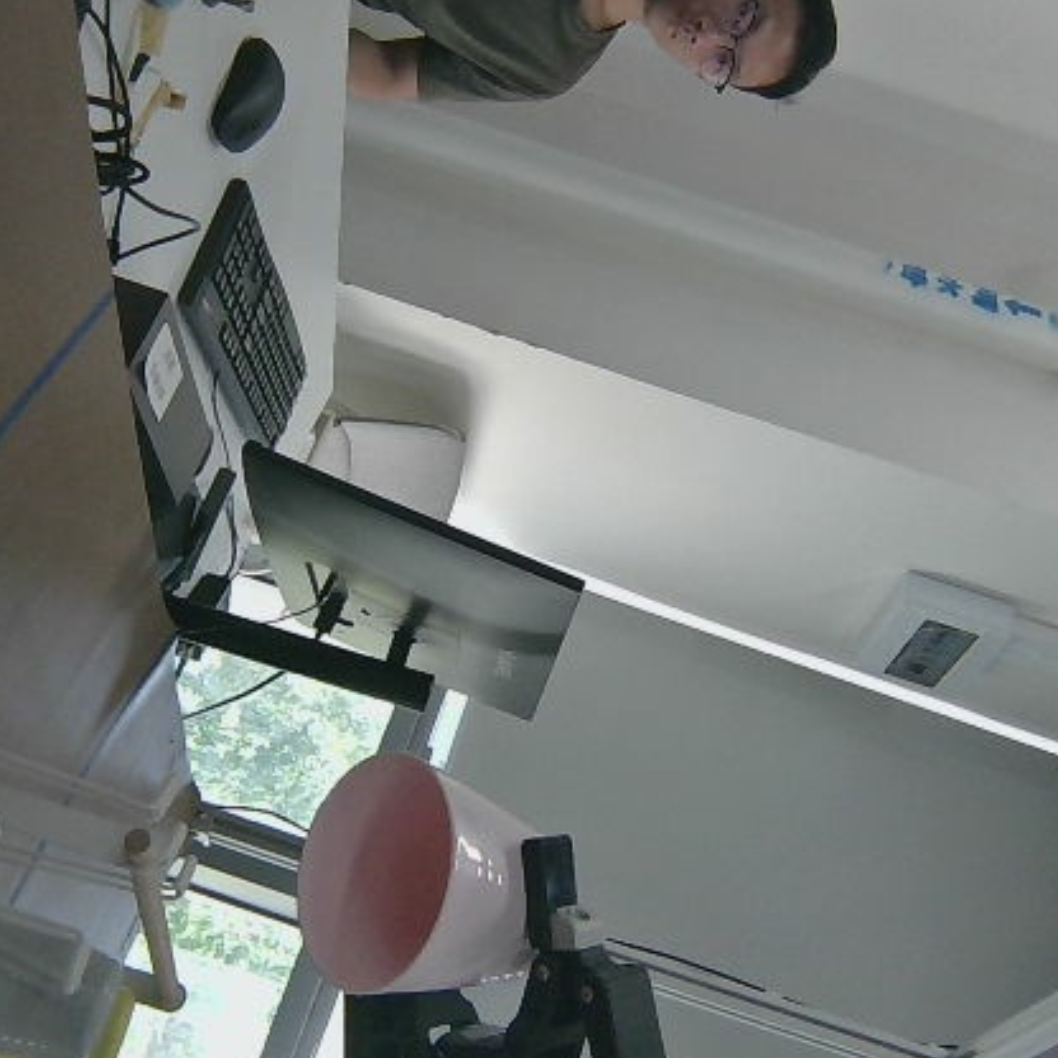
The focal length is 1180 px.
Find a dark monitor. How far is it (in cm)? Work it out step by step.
Location: (410, 591)
Opposite edges: (258, 526), (556, 651)
Size in the image = √((556 − 258)² + (651 − 526)²) = 323 px
Actual size ≈ 31.3 cm
Depth = focal length × actual size ÷ size in the image = 1180 × 31.3 ÷ 323 = 114.3 cm
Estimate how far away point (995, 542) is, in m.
2.427
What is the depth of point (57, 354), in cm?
70.7
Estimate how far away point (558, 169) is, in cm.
246.2
